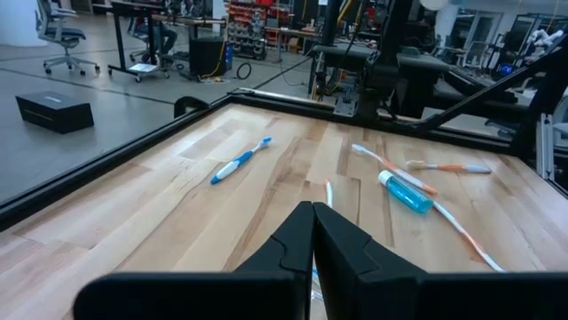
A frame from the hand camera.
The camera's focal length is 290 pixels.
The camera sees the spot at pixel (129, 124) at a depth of 2068 mm.
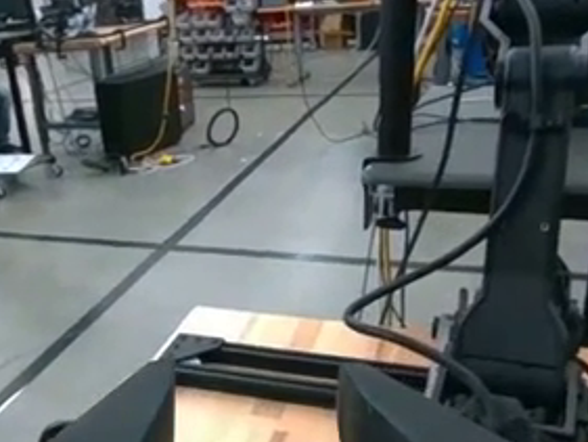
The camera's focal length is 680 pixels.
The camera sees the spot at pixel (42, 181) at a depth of 4339 mm.
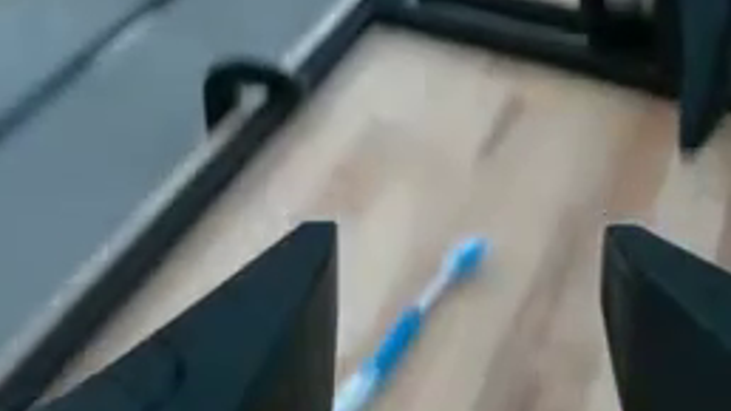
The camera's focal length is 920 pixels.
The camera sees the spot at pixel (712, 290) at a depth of 86 mm.
